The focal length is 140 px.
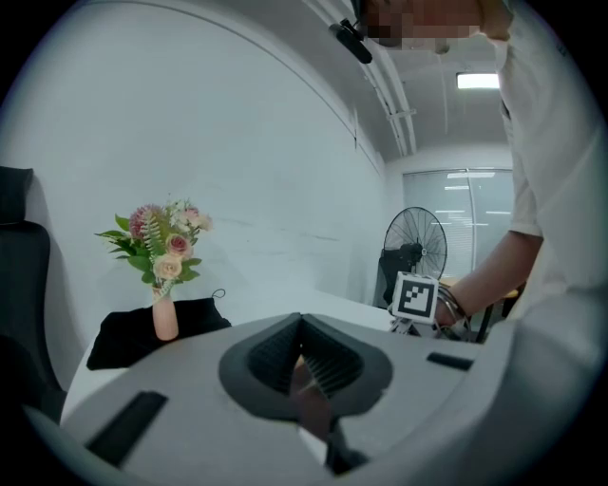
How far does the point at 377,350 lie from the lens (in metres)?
0.054

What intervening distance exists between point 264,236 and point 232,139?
415mm

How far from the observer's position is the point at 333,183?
977mm

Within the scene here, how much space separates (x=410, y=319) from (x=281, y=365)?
19.7cm

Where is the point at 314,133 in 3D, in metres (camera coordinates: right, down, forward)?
(0.071, -0.725, 0.808)

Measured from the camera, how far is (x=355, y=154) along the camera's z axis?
130.3cm

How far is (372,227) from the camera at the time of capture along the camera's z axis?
5.531 ft

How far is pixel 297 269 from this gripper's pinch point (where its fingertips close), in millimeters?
634

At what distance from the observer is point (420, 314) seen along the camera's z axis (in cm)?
16.0

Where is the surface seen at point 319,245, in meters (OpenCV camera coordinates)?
(0.095, 0.014, 0.869)

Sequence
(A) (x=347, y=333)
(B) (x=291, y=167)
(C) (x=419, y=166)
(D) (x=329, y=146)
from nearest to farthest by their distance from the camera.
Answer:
(A) (x=347, y=333) → (B) (x=291, y=167) → (D) (x=329, y=146) → (C) (x=419, y=166)

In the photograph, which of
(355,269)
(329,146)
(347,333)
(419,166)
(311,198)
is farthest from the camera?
(419,166)

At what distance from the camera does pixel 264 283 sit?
1.937ft

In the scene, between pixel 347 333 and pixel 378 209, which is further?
pixel 378 209

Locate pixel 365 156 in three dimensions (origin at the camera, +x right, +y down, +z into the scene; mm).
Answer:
(757, -1079, 1535)

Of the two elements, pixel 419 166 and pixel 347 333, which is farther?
pixel 419 166

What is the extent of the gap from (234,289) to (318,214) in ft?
2.005

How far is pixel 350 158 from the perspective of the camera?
47.00 inches

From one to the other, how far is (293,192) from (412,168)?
275.4 cm

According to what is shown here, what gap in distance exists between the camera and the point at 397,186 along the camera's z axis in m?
2.273

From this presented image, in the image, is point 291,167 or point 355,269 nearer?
point 291,167

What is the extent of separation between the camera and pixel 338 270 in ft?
3.502

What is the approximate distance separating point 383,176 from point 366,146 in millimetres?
885

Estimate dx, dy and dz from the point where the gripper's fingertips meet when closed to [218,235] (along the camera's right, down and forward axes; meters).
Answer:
(-0.299, -0.078, 0.338)

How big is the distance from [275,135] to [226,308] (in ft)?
2.581

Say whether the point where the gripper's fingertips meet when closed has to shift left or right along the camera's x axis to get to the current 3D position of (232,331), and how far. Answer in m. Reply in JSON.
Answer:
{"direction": "left", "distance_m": 0.050}

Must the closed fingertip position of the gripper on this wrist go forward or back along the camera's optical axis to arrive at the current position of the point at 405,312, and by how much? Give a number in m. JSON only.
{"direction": "forward", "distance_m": 0.063}
